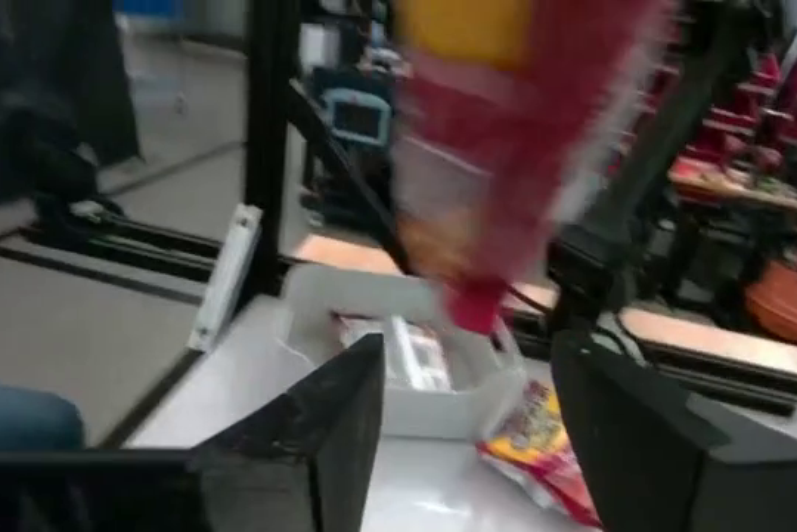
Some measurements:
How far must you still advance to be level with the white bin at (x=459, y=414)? 9.0 inches
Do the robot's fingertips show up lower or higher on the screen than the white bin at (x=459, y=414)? Higher
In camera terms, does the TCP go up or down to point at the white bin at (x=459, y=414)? Down
